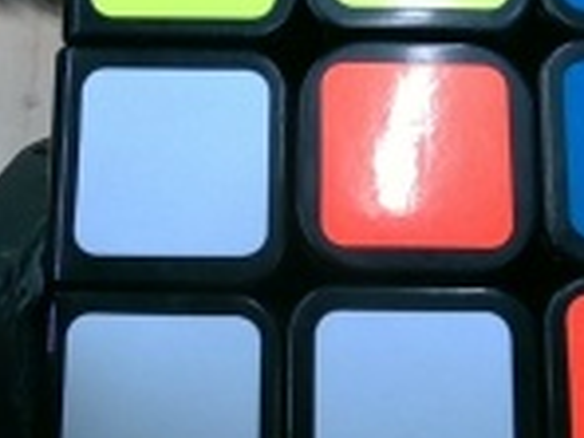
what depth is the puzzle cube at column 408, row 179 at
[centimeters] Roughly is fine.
Roughly 7 centimeters.
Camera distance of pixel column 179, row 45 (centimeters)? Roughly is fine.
Roughly 7 centimeters.
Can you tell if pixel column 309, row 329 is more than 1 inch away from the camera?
yes
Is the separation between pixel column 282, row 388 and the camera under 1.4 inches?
no
